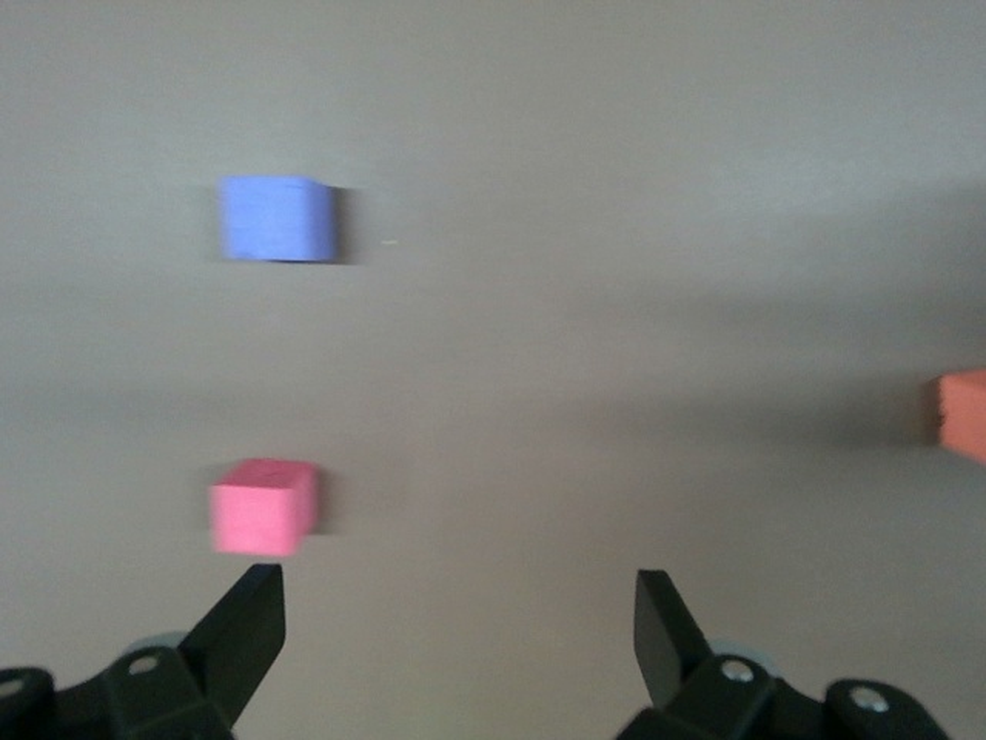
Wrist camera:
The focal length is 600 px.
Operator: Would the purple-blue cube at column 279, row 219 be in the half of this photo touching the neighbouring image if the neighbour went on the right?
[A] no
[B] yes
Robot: [A] no
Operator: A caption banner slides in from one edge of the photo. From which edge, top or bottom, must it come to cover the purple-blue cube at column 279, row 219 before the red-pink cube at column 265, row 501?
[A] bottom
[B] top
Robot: [B] top
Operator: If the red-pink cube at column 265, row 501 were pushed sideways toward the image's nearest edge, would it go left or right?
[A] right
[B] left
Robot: [B] left
